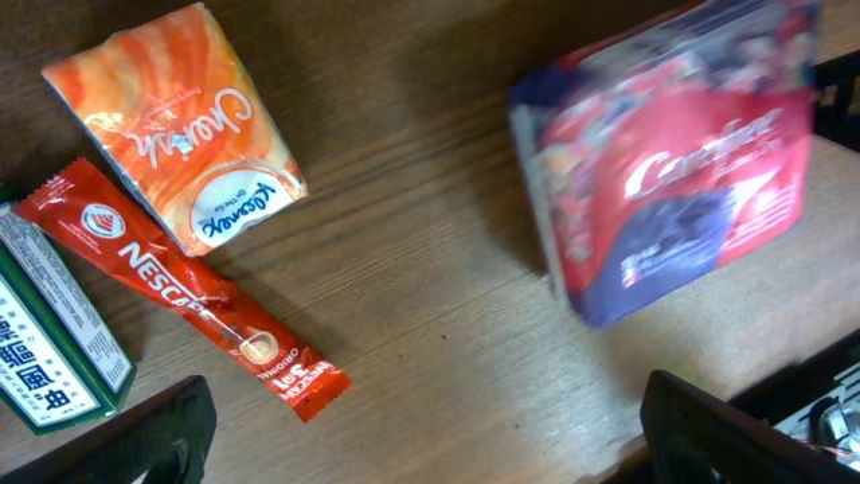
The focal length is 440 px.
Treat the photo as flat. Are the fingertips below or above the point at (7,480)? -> above
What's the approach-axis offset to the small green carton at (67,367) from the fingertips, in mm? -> 57 millimetres
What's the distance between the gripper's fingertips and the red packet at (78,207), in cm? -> 15.1 centimetres
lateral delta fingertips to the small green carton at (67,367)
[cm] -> left: 13.9 centimetres
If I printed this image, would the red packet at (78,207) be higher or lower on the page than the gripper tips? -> higher
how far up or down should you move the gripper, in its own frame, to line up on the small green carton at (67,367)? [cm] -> down: 4.4 centimetres
